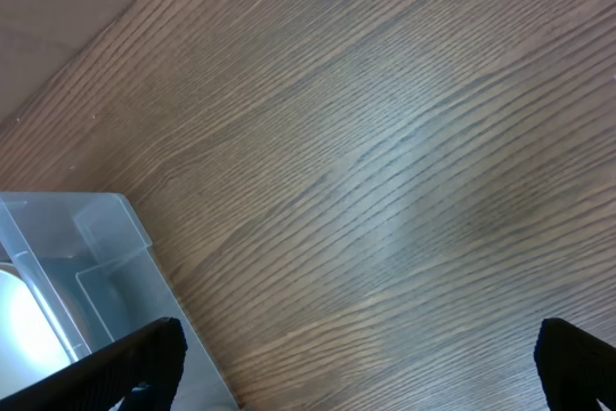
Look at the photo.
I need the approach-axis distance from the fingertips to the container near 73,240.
23.3 centimetres

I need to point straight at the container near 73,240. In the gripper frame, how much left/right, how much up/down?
left by 27.3 centimetres / down by 10.7 centimetres

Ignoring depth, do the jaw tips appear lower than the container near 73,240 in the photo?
yes

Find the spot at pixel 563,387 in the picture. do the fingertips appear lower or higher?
higher

